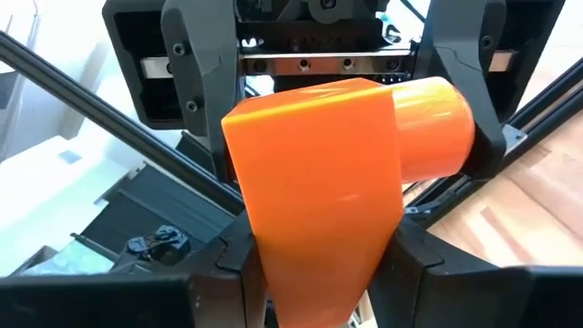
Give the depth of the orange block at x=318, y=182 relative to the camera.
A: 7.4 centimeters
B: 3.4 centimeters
A: 7.4 centimeters

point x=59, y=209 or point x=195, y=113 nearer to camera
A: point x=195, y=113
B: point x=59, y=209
A: point x=195, y=113

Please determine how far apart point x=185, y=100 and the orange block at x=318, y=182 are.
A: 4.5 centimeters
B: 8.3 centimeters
B: 8.3 centimeters

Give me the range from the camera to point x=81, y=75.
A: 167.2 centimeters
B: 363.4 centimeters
B: 363.4 centimeters

